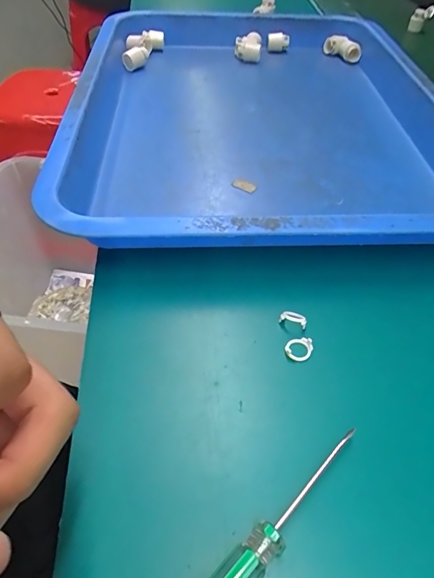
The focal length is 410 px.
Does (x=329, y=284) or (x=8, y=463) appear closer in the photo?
(x=8, y=463)

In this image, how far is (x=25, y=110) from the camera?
1083 millimetres

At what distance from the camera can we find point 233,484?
1.037ft

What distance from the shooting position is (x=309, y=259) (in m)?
0.293

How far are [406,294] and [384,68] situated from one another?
1.203ft

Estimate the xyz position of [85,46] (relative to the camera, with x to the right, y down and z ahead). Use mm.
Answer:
(-624, -1154, 1946)

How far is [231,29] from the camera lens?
0.527 m

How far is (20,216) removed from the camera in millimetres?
979

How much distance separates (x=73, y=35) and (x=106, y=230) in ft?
6.855

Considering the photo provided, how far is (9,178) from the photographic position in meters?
0.991

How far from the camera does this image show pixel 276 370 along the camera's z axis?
1.037 feet

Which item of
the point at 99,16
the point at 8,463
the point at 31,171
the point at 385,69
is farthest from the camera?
the point at 99,16

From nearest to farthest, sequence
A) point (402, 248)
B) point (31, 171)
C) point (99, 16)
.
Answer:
point (402, 248) < point (31, 171) < point (99, 16)

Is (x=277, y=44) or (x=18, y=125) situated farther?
(x=18, y=125)

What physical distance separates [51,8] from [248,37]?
1793 millimetres

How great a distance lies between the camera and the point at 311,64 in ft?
1.827

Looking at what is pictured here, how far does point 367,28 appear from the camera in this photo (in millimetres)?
538

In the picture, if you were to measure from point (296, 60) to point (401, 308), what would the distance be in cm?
41.1

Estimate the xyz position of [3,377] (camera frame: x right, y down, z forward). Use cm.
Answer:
(-6.8, 2.8, 13.1)

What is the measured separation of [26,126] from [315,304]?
1.050 m

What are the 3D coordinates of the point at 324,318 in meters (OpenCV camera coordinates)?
(0.081, 0.023, 0.309)

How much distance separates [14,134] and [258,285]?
3.338 ft

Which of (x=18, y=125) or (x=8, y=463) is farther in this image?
(x=18, y=125)
